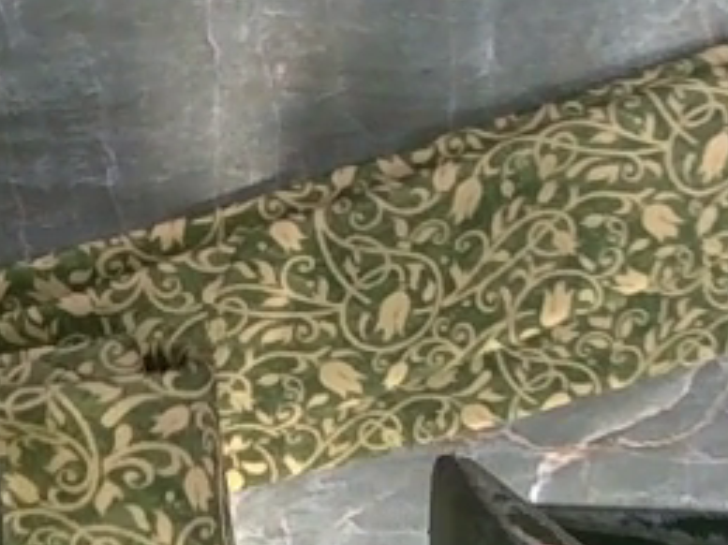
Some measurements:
- Along the viewing direction, how far away is pixel (366, 304) (millimetres)?
- Around 195mm
- Estimate depth: pixel (664, 80). Measure in millimetres.
- Around 207mm
- I'm trying to tell which is farther from the camera, pixel (203, 445) or pixel (327, 464).
- Pixel (327, 464)
- Work out how far pixel (324, 96) is from the camera's viewpoint. Measure in millimetres.
- Around 195mm
- From the camera, how far is pixel (296, 498) (millimetres)?
- Around 215mm
- What's the range from the camera to pixel (313, 102) (millimetres)?
- Around 195mm
